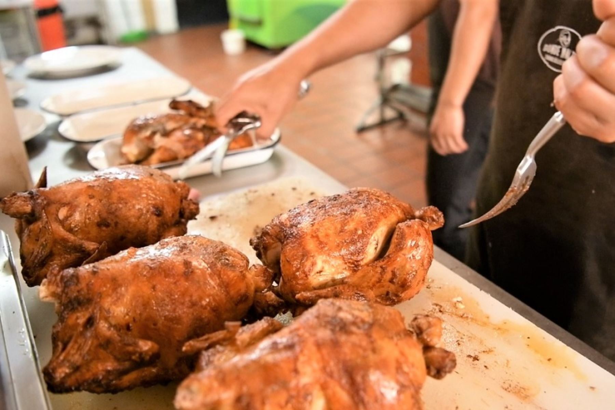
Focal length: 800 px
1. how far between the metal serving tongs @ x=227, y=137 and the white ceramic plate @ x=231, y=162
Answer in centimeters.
3.8 centimeters
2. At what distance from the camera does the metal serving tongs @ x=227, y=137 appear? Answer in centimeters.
119.9 centimeters
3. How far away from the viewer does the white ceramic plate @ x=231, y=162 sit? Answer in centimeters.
121.1 centimeters
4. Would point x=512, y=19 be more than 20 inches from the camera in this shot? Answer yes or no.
Yes
